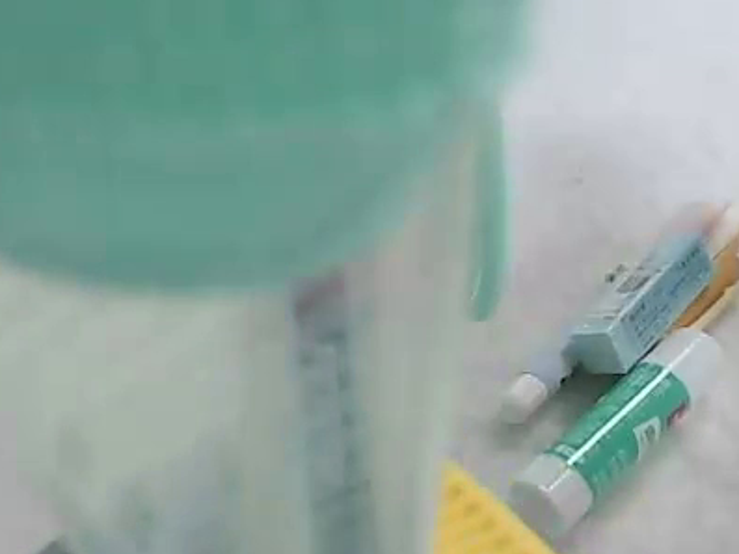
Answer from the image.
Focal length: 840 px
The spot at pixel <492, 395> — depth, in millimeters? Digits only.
266
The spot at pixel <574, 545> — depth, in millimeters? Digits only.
229
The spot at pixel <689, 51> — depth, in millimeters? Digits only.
407
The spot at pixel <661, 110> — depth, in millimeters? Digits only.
374
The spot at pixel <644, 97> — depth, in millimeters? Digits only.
382
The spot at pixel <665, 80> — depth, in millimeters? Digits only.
390
